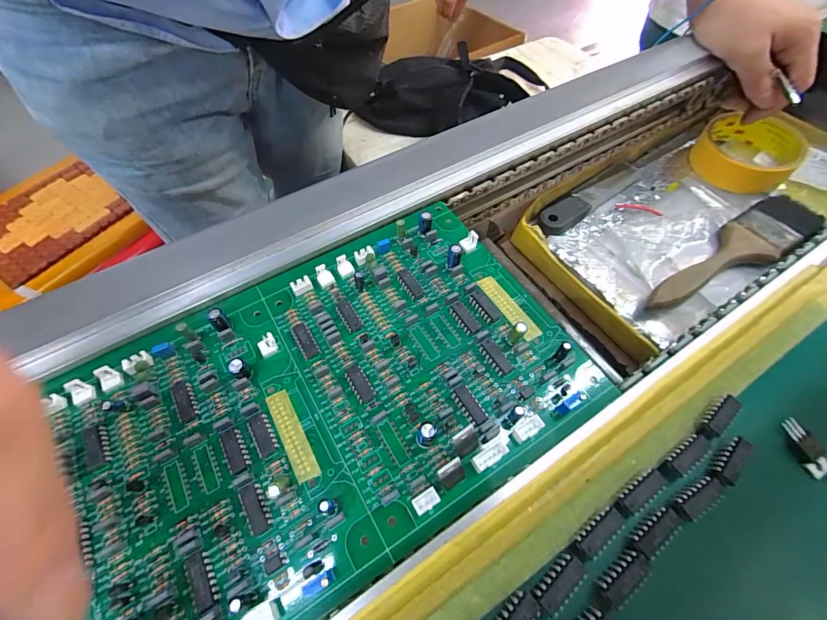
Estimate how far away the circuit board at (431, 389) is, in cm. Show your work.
Endpoints: (252, 556), (559, 324)
Real size ~ 19.1 cm
Size in the image = sqrt((559 - 252)**2 + (556 - 324)**2) = 385 px
Focal length ~ 370 px
Distance from the camera = focal length * real size / size in the image = 370 * 19.1 / 385 = 18.4 cm
